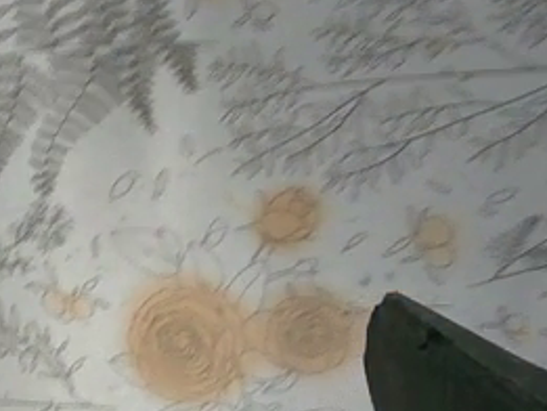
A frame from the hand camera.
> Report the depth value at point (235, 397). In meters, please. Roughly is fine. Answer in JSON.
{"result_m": 0.31}
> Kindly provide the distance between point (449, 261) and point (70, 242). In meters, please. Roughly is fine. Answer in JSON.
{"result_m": 0.12}
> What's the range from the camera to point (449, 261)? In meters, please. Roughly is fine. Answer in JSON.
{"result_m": 0.29}
